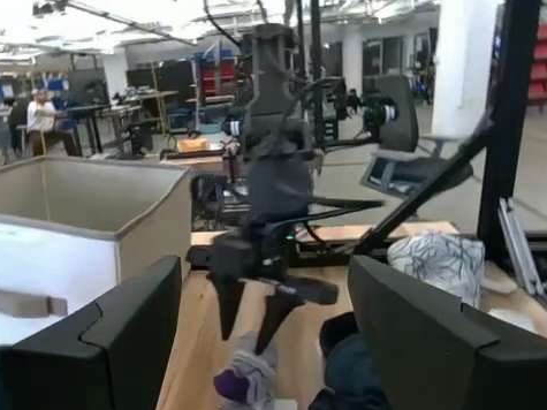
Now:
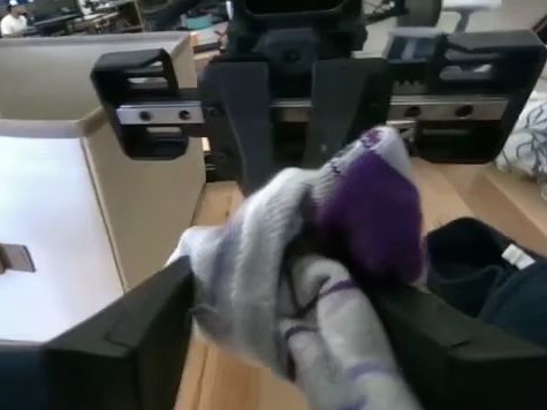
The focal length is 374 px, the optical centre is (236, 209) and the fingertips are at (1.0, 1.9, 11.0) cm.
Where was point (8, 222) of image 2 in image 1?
[60, 284]
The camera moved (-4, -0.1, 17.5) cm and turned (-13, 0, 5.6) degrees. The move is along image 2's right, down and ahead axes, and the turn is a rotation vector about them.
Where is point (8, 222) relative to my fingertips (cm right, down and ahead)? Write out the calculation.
In image 1: (60, 284)
Lens distortion: small
Corrected for the turn = (60, 284) rotated by (13, 0, -5.6) degrees = (68, 215)
Shift in x = 68 - 8 = 60 px
Pixels from centre = 68 - 236 = -168 px
Depth = (focal length * move right - pixels from centre * move ahead) / shift = (374 * (-4) - (-168) * 17.5) / 60 = (-1496 - (-2940)) / 60 = 1444 / 60 = 24.1 cm
Right of the camera ~ -14.9 cm
Down from the camera ~ 0.8 cm
From the fingertips = (right, down, depth) - fingertips = (-14.9, 0.8, 24.1) - (1.0, 1.9, 11.0) = (-15.9, -1.1, 13.1) cm
Is that point where the fingertips would close? no
